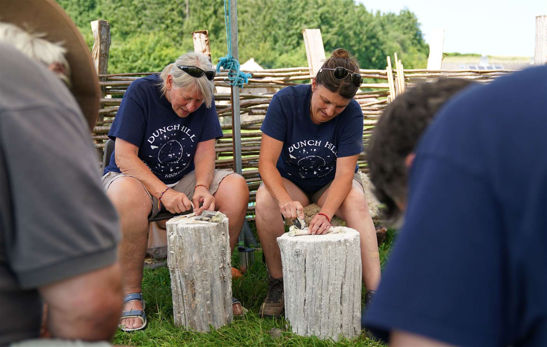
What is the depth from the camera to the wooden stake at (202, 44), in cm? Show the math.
Edges: (206, 29), (210, 61)
Physical size parallel to the image plane ≈ 31.8 cm
Size in the image = √((210 - 206)² + (61 - 29)²) = 32 px
Focal length ≈ 480 px
Depth = focal length · physical size / size in the image = 480 · 31.8 / 32 = 477.0 cm
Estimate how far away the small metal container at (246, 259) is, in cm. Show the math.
Edges: (246, 247), (245, 273)
Physical size parallel to the image plane ≈ 20.4 cm
Size in the image = √((246 - 245)² + (273 - 247)²) = 26 px
Depth = focal length · physical size / size in the image = 480 · 20.4 / 26 = 376.6 cm
